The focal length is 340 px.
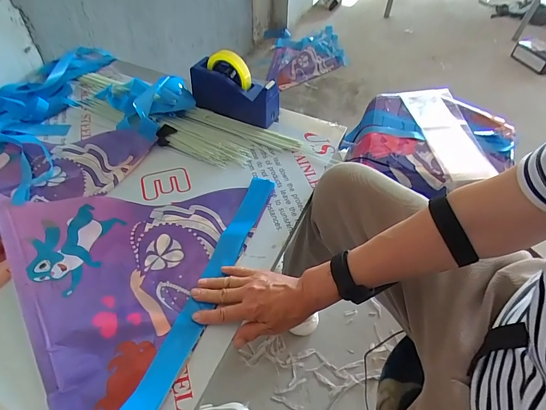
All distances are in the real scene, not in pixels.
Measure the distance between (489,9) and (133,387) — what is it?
286.3 cm

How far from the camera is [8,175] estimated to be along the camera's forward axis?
64.8cm

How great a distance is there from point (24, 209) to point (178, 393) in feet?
1.38

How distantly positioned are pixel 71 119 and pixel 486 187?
0.82 m

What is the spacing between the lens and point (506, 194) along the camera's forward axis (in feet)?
1.09

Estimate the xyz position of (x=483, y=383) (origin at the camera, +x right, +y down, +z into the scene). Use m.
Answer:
(0.200, 0.170, 0.343)

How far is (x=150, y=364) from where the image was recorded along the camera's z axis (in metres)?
0.45

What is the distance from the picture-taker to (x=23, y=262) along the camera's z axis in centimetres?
51.2

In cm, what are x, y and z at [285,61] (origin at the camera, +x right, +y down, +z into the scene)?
(6.5, -79.1, 188.3)

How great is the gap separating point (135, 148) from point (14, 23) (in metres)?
0.46

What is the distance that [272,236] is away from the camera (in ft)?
1.95

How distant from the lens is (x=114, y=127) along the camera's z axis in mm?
741

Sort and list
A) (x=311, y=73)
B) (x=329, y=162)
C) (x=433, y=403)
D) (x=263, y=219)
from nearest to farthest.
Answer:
(x=433, y=403)
(x=263, y=219)
(x=329, y=162)
(x=311, y=73)

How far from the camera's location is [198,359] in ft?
1.50

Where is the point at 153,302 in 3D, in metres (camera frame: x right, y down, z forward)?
(-0.181, 0.147, 0.501)

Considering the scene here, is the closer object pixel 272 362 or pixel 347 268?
pixel 347 268

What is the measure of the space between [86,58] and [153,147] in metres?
0.44

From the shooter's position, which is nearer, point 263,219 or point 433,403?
point 433,403

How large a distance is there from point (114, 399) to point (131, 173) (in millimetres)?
404

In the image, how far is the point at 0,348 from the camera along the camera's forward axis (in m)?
0.44

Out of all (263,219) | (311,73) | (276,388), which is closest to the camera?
(263,219)

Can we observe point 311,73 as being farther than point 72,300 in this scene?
Yes

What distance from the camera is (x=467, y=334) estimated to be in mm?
409
